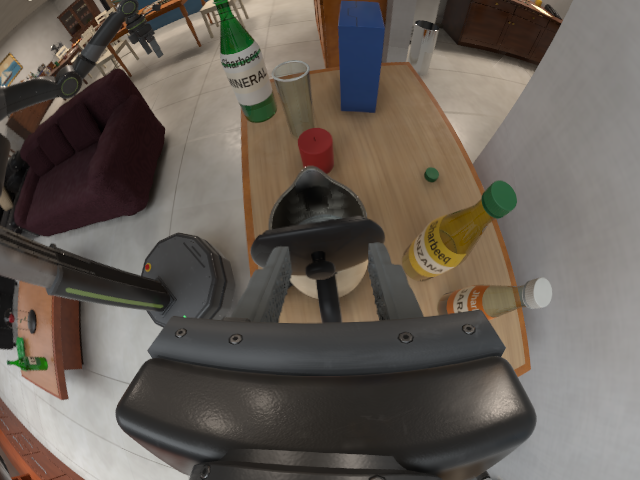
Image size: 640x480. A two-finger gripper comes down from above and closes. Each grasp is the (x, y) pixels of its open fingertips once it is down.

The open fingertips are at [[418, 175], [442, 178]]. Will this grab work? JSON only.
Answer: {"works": true}

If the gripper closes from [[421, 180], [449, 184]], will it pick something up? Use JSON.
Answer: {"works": false, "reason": "slips"}

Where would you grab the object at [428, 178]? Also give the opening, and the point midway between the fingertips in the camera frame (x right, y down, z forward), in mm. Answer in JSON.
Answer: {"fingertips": [[421, 170], [440, 183]], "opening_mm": 53, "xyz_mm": [248, -142, 516]}

